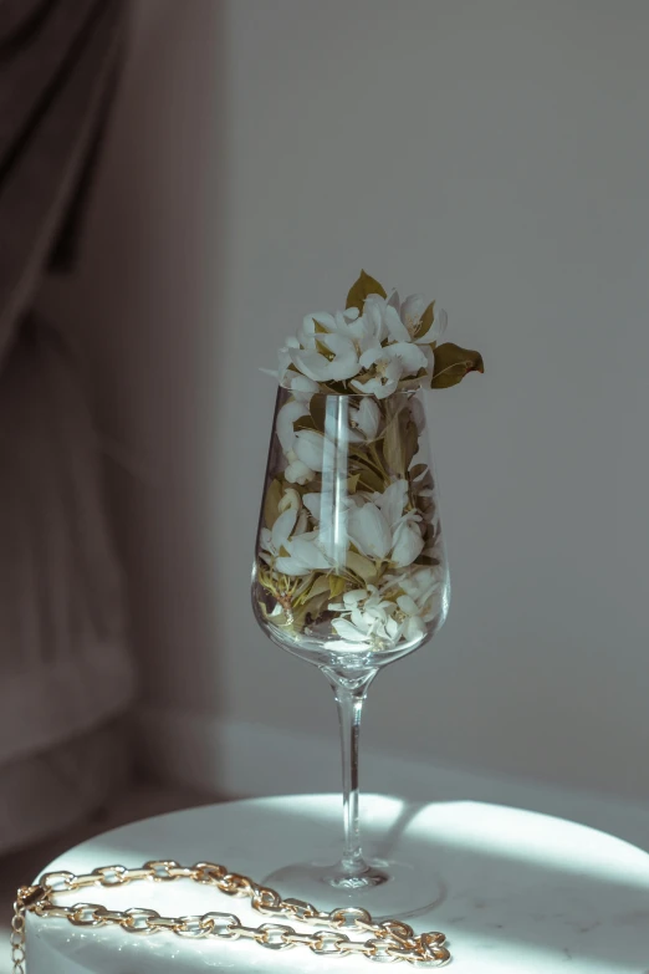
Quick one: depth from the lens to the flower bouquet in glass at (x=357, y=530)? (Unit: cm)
About 68.8 centimeters
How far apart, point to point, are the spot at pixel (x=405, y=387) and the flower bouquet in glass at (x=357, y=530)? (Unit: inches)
About 2.6 inches
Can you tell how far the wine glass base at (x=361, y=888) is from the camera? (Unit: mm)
About 727 millimeters
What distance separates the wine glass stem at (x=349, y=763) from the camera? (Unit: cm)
About 73.9 centimeters
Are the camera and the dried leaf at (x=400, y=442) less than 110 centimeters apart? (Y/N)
Y
